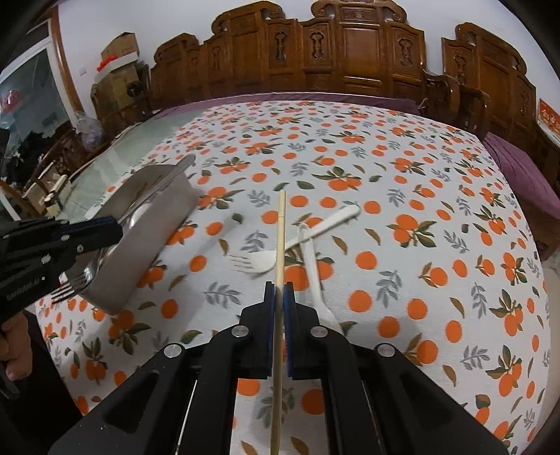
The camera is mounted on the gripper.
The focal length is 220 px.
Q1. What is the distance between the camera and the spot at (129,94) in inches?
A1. 46.8 inches

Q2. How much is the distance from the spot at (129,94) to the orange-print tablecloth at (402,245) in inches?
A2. 82.4 inches

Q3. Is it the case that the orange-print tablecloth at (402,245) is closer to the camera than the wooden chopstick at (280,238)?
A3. no

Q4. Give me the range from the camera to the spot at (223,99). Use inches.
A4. 45.0 inches

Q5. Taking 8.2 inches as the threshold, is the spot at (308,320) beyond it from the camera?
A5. no

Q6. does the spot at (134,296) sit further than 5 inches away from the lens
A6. yes

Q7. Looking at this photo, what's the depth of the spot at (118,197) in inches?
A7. 10.4 inches

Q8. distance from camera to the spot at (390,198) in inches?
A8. 9.4 inches

